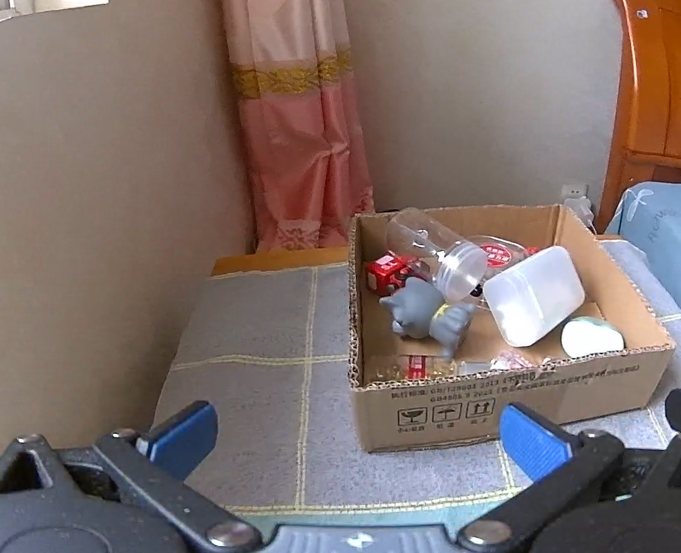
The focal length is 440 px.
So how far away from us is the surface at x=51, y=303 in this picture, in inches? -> 11.9 inches
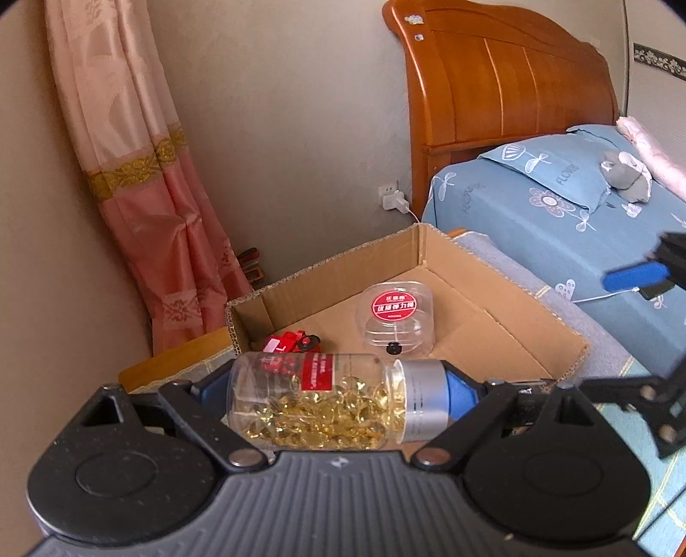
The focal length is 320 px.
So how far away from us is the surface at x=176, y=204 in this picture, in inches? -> 22.0 inches
